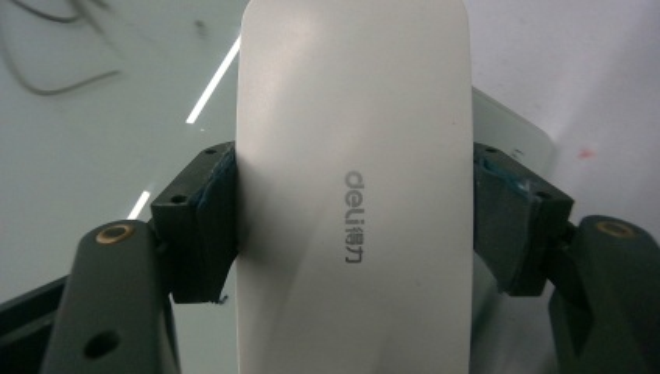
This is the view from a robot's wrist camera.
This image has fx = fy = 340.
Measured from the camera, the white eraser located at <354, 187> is 86 millimetres away.
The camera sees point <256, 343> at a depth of 88 millimetres.
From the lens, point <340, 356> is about 88 millimetres away.
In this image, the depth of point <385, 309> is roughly 87 millimetres.
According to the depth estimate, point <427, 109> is 85 millimetres from the camera.
